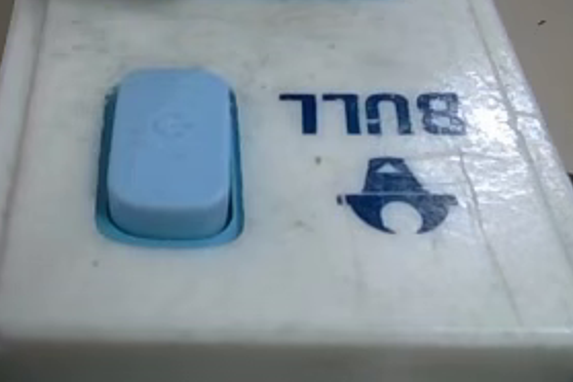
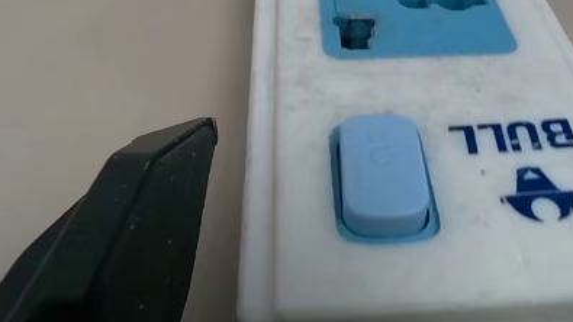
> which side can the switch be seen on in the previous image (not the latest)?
left
